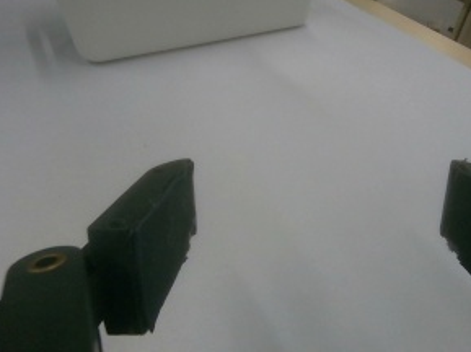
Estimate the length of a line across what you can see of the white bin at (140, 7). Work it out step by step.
Physical span ≈ 25.3 cm
Opposite edges: (61, 11), (307, 11)
Span in the image = 307 − 61 = 246 px
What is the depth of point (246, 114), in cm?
29.9
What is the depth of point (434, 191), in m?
0.252
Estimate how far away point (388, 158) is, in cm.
27.3
